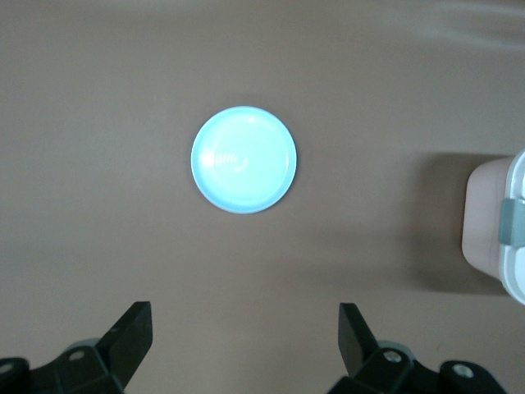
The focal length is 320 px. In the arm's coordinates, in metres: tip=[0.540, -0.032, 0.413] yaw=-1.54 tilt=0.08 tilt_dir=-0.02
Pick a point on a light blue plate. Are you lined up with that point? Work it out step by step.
Light blue plate: pixel (243, 152)
Where the gripper would land: (259, 232)
Gap right in the picture ≈ -0.026 m
Gap up in the picture ≈ 0.145 m
Picture right, in the arm's axes = (cos(yaw), sin(yaw)) = (cos(-1.54), sin(-1.54)) = (0.031, -1.000)
Picture up, in the arm's axes = (-sin(yaw), cos(yaw)) = (1.000, 0.031)
Move = gap right * picture right + gap up * picture up = -0.026 * (0.031, -1.000) + 0.145 * (1.000, 0.031) = (0.144, 0.030) m
Goal = tip + move = (0.540, -0.032) + (0.144, 0.030) = (0.684, -0.002) m
Distance to move = sqrt(0.144^2 + 0.030^2) = 0.147 m
Lined up (within 0.02 m)? 0.147 >= 0.02, so no
